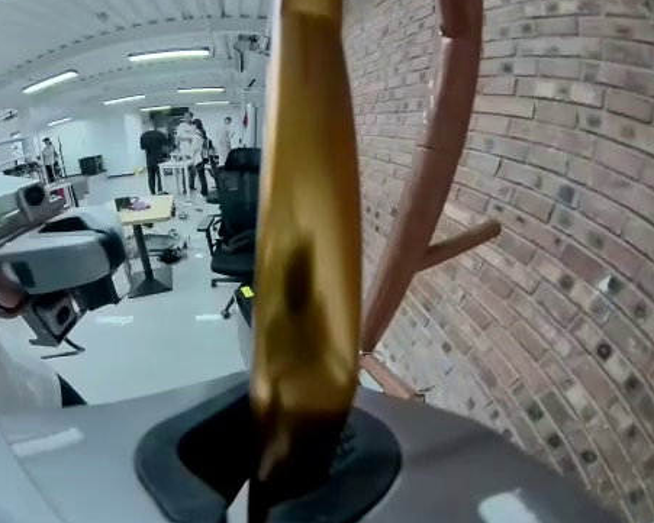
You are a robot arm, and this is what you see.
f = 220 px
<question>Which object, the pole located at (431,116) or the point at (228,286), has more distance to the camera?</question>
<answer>point at (228,286)</answer>
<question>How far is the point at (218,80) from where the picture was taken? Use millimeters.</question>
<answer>3573</answer>
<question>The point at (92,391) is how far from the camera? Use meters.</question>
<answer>0.797</answer>
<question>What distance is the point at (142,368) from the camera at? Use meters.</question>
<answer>1.072</answer>
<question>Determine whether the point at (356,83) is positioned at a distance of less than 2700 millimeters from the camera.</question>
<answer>yes</answer>
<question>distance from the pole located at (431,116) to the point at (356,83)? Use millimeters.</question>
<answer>1374</answer>
